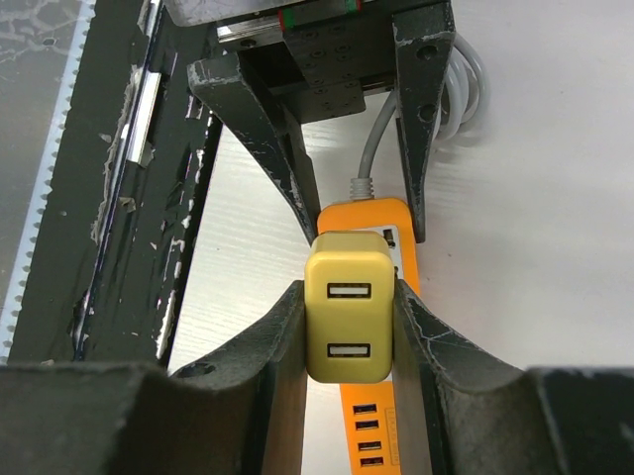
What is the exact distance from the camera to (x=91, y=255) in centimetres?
31.9

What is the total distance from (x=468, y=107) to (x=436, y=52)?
11.7 cm

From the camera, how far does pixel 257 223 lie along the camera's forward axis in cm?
30.0

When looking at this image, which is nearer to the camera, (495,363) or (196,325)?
(495,363)

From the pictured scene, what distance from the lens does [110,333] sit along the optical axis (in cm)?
31.0

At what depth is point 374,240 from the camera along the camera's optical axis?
13.3cm

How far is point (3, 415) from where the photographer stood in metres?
0.04

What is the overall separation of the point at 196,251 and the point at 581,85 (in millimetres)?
282

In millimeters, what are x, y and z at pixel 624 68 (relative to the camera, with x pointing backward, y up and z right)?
(-261, 110, 200)

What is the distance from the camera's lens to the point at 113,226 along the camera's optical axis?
1.049 feet

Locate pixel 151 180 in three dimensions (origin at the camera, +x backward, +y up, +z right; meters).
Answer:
(-0.319, 0.041, -0.119)

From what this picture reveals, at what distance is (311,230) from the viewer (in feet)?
0.74

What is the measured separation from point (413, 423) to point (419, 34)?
145mm

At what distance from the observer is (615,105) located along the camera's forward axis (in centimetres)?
25.9

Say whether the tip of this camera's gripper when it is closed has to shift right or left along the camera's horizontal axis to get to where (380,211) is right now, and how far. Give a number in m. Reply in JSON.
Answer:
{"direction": "right", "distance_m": 0.021}

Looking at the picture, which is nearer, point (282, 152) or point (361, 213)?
point (282, 152)

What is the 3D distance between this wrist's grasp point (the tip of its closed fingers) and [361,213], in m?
0.07

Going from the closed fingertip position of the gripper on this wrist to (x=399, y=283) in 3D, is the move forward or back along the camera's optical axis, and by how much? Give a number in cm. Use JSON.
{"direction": "back", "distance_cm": 1.8}

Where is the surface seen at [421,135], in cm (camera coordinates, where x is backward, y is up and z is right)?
(-18.8, 4.6, 4.7)

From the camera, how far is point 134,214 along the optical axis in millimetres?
318

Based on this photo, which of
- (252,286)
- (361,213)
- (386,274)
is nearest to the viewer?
(386,274)

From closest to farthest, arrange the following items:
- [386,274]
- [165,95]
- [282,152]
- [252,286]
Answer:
1. [386,274]
2. [282,152]
3. [252,286]
4. [165,95]

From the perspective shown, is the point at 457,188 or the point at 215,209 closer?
the point at 457,188

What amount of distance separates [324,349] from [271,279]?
20.9 cm

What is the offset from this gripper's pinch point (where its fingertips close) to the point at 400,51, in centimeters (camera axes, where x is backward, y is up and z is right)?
(-0.2, 8.4, 1.8)

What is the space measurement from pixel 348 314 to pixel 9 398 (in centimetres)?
7.9

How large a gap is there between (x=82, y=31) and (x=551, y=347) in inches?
16.00
